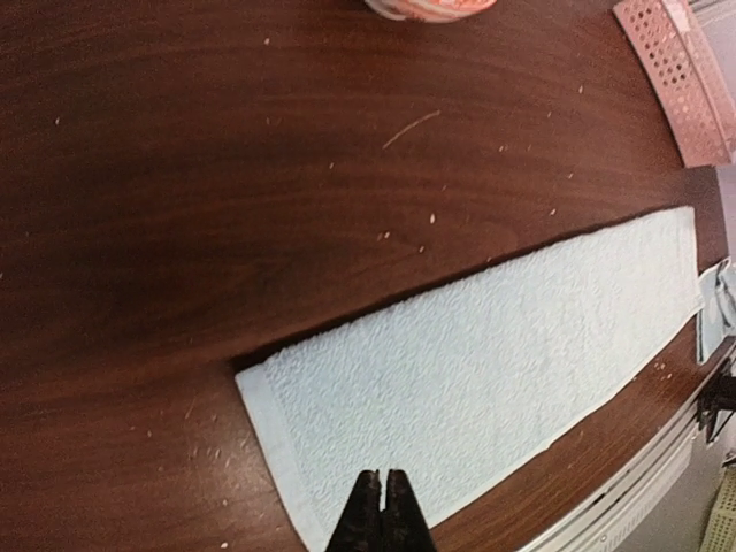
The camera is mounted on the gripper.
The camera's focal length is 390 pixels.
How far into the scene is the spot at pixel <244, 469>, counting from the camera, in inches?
Roughly 7.3 in from the viewpoint.

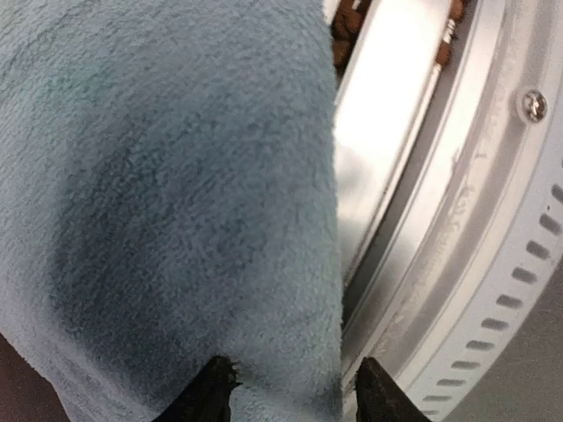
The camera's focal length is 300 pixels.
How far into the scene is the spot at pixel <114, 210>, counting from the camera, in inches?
Roughly 2.8 in from the viewpoint.

